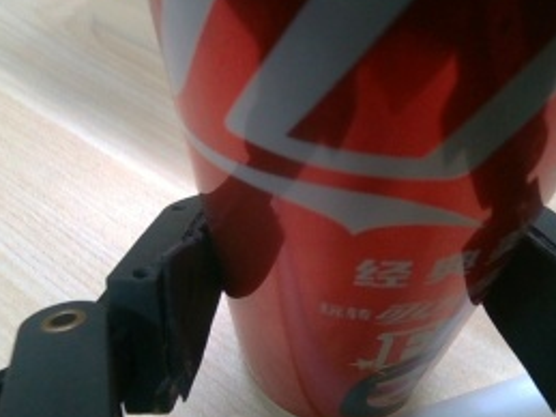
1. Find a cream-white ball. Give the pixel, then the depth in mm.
no cream-white ball in this image
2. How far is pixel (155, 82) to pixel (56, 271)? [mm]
97 mm
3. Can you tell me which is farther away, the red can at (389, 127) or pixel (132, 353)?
pixel (132, 353)
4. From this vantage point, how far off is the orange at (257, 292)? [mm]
not in frame
